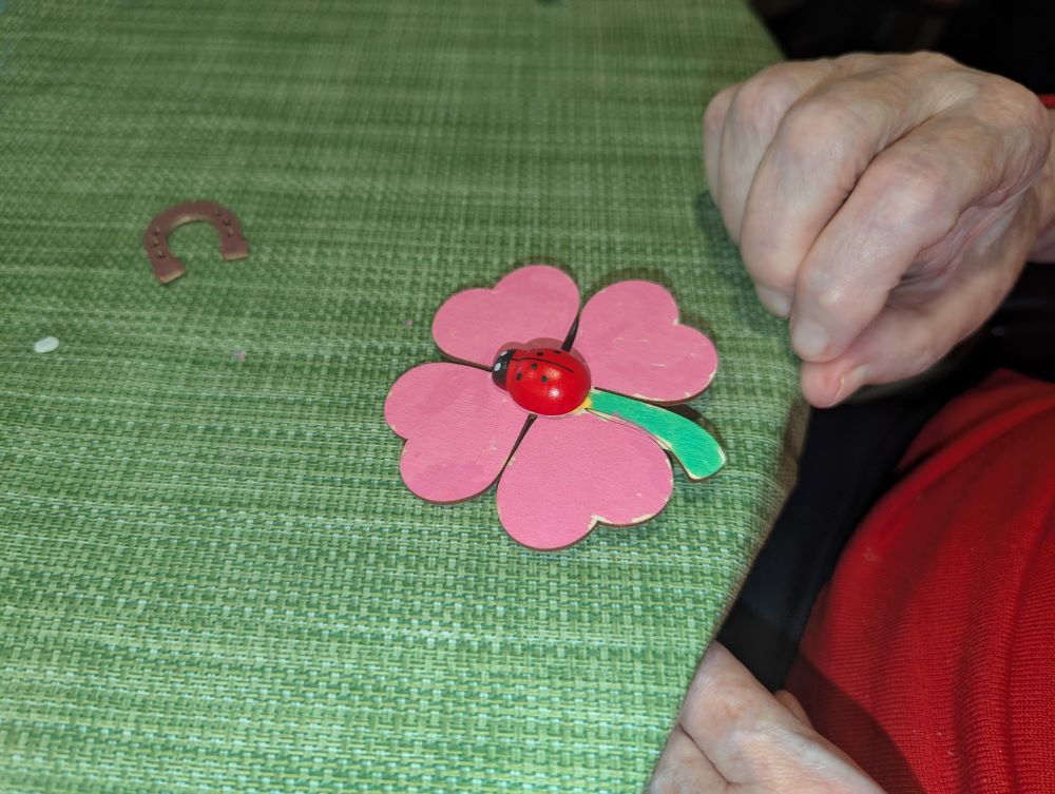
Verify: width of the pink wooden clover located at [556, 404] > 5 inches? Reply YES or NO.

NO

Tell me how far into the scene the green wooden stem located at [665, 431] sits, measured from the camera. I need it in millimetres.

261 millimetres

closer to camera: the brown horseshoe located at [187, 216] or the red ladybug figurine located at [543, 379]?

the red ladybug figurine

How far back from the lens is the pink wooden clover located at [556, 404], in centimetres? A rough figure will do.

26 centimetres

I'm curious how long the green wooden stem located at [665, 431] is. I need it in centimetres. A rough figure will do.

3 centimetres

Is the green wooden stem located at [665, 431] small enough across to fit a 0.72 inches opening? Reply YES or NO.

YES

